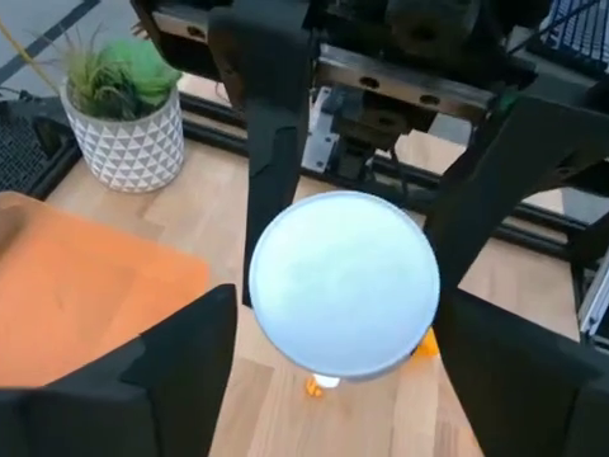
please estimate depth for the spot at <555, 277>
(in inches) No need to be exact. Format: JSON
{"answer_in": 23}
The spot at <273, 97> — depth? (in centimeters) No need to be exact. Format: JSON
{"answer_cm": 12}
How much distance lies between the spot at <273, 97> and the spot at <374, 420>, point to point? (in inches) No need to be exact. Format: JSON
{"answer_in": 16}
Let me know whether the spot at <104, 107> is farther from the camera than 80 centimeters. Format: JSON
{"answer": false}
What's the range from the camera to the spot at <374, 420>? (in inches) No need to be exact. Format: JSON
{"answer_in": 17}
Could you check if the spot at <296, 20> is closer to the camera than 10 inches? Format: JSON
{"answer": true}
